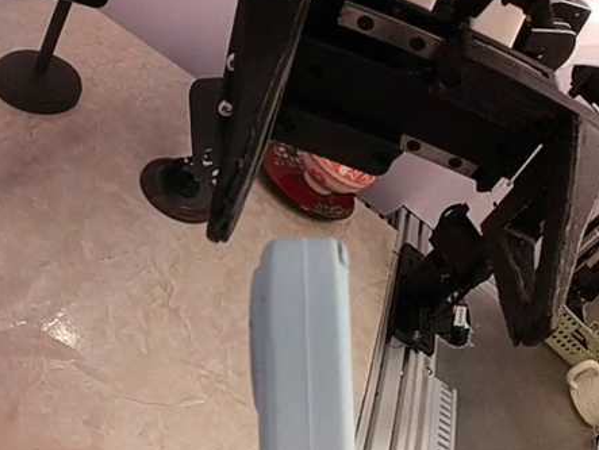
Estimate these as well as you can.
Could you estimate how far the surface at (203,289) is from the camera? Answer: The surface at (203,289) is at a depth of 435 millimetres.
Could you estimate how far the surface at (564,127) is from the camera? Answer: The surface at (564,127) is at a depth of 145 millimetres.
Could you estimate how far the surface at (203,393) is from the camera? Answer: The surface at (203,393) is at a depth of 360 millimetres.
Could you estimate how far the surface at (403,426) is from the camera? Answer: The surface at (403,426) is at a depth of 456 millimetres.
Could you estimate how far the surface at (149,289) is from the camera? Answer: The surface at (149,289) is at a depth of 400 millimetres.
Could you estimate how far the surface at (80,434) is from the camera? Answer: The surface at (80,434) is at a depth of 280 millimetres.
